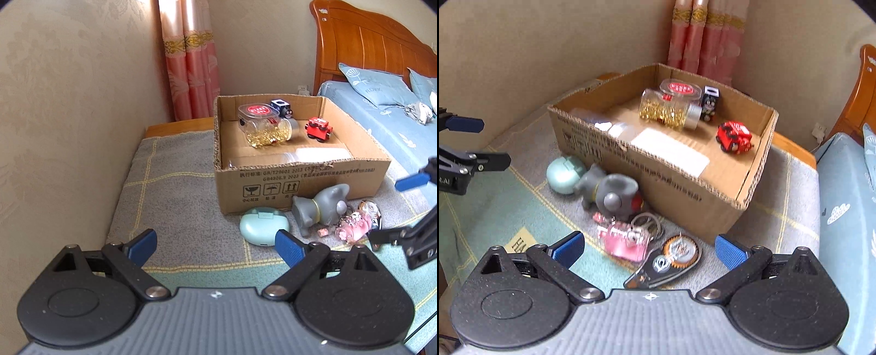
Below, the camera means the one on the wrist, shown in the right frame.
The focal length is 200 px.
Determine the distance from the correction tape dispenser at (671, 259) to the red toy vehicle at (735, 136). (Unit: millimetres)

approximately 191 mm

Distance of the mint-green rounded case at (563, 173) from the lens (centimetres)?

approximately 23.2 cm

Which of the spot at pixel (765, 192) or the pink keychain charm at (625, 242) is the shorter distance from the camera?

the pink keychain charm at (625, 242)

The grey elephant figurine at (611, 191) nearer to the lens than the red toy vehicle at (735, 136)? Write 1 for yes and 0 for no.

1

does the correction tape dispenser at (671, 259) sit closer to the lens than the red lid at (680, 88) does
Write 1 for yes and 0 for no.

1

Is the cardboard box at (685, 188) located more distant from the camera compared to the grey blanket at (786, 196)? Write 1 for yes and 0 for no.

0

